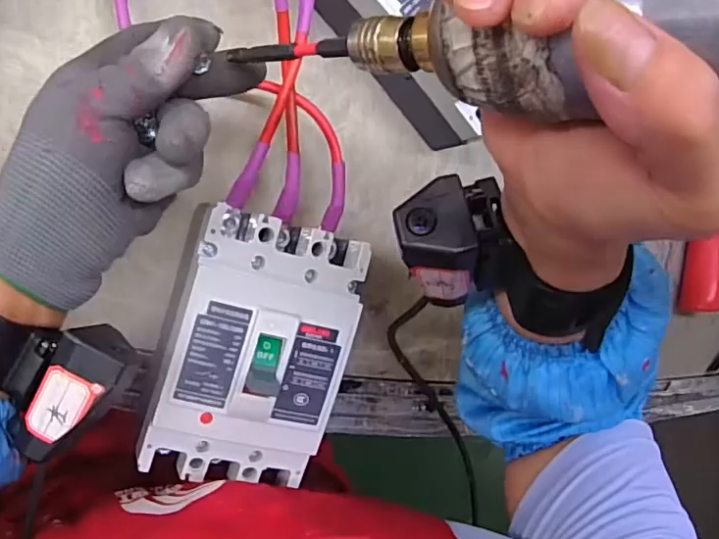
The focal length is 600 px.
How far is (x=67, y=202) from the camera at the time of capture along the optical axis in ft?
0.714

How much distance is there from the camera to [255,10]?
353mm

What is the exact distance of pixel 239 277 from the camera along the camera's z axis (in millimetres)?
302

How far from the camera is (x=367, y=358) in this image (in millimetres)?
411

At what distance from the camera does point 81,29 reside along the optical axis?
31.3cm

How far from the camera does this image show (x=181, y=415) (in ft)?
0.964

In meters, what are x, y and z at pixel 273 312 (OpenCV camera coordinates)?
(-0.043, 0.022, 0.304)

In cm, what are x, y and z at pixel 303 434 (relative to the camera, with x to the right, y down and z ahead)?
(-2.6, 9.0, 32.2)

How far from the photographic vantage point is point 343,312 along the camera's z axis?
12.74 inches

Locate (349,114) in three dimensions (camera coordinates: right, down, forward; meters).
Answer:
(-0.005, -0.100, 0.387)

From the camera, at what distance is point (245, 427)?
12.15 inches

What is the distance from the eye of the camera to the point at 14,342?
0.227 metres
